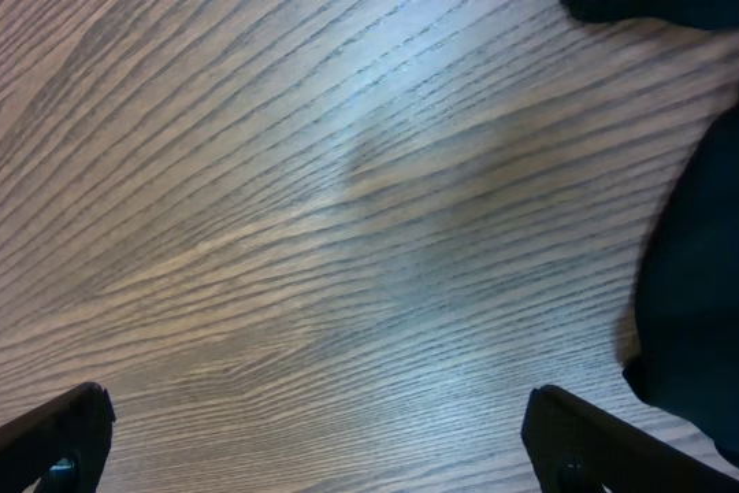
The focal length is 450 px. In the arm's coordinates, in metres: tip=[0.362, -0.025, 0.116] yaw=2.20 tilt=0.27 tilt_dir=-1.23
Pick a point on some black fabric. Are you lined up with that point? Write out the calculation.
Black fabric: pixel (694, 371)
Spot straight below the gripper: (387, 230)
Offset right in the picture ≈ 0.127 m
Offset up in the picture ≈ -0.043 m
Picture right, in the arm's axes = (cos(yaw), sin(yaw)) = (cos(2.20), sin(2.20)) = (-0.589, 0.808)
Picture up, in the arm's axes = (-sin(yaw), cos(yaw)) = (-0.808, -0.589)
Move = offset right × picture right + offset up × picture up = 0.127 × (-0.589, 0.808) + (-0.043) × (-0.808, -0.589) = (-0.040, 0.128) m
New position = tip + move = (0.362, -0.025) + (-0.040, 0.128) = (0.322, 0.103) m
Distance to move = √((-0.040)² + 0.128²) = 0.134 m
Lined up (within 0.02 m)? 0.134 ≥ 0.02, so no
